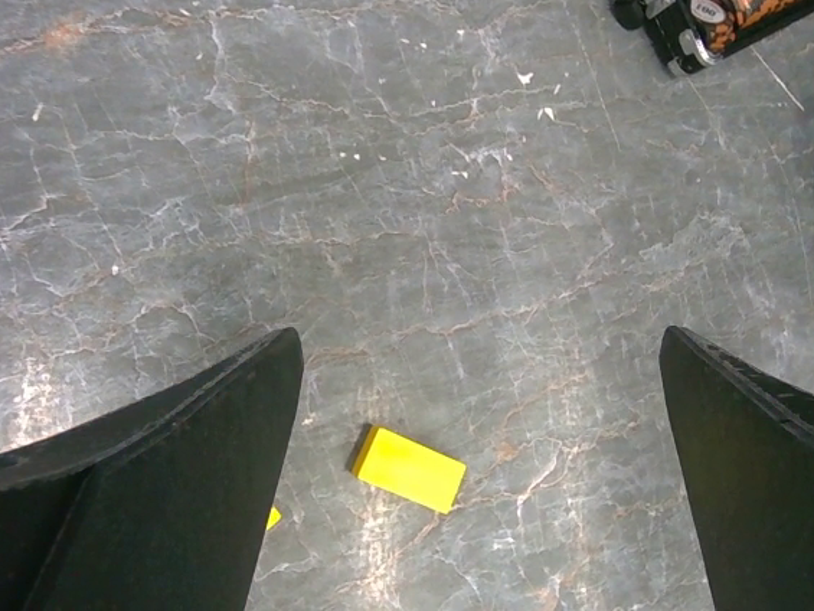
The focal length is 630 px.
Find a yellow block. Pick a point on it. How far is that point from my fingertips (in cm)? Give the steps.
Where the fingertips would meet: pixel (480, 345), depth ~ 14.9 cm
Yellow block: pixel (399, 466), depth ~ 29.6 cm
Ahead = object depth - fingertip depth = 29.6 - 14.9 = 14.7 cm
Right of the fingertips ~ -4.0 cm
Down from the fingertips ~ 7.6 cm
Straight-line distance = sqrt(ahead**2 + right**2 + down**2) = sqrt(14.7**2 + (-4.0)**2 + 7.6**2) = 17.0 cm
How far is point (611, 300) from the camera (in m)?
0.380
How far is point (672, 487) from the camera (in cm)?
38.2
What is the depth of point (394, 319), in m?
0.317
